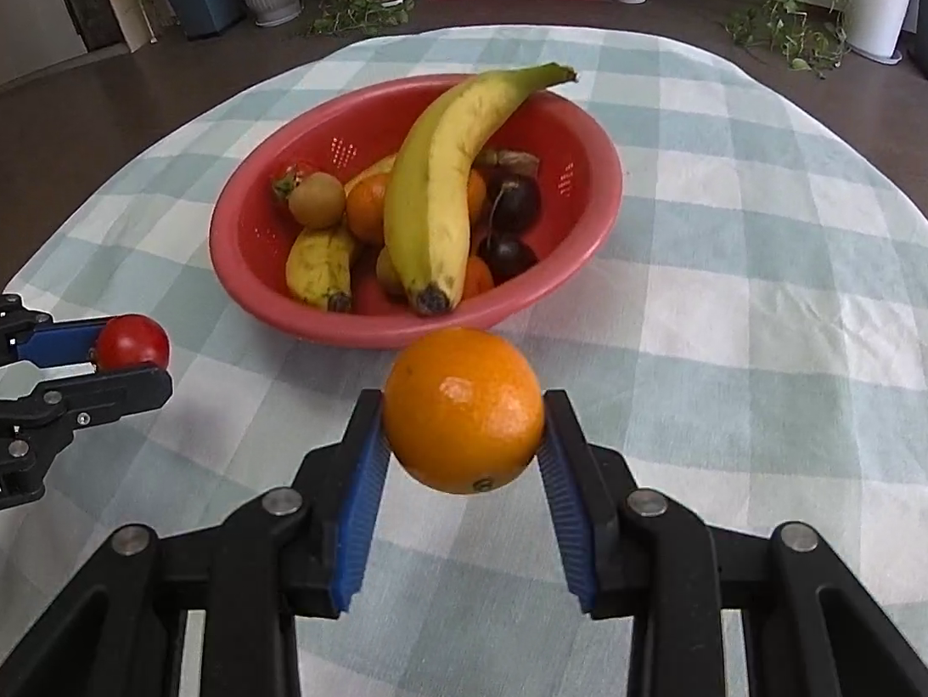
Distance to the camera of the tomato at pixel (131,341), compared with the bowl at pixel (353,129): closer.
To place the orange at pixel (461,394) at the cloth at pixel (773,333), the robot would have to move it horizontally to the right in the image.
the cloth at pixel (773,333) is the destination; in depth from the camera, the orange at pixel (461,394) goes farther
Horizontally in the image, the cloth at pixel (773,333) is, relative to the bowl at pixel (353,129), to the right.
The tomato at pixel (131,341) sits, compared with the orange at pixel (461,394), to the left in the photo.
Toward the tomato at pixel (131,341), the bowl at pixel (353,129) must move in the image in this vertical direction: down.
